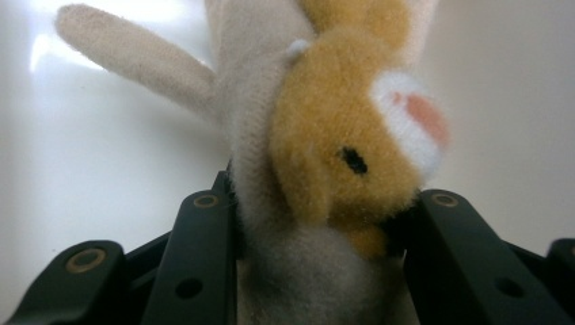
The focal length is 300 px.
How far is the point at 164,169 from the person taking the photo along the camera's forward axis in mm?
133

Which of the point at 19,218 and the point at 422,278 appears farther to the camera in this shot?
the point at 19,218

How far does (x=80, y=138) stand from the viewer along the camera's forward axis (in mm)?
125

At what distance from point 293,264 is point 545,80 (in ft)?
0.767

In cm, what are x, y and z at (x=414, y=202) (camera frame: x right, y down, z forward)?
(3.3, 1.0, 7.7)

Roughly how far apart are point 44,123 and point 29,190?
0.091 feet

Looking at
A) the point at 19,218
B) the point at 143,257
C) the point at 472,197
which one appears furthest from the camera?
the point at 472,197

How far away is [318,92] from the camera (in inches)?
2.82

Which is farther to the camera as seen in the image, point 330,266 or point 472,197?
point 472,197

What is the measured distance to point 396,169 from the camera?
2.74 inches

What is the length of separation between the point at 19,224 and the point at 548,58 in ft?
1.040

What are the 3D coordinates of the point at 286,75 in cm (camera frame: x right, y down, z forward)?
(0.0, -2.3, 7.6)

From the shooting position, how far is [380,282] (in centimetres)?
7.6

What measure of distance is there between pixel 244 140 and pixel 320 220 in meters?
0.028

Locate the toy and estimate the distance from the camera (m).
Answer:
(339, 156), 0.070 m

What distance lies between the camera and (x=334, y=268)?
72 millimetres

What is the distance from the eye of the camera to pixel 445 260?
0.197 feet

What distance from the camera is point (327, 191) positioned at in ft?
0.231
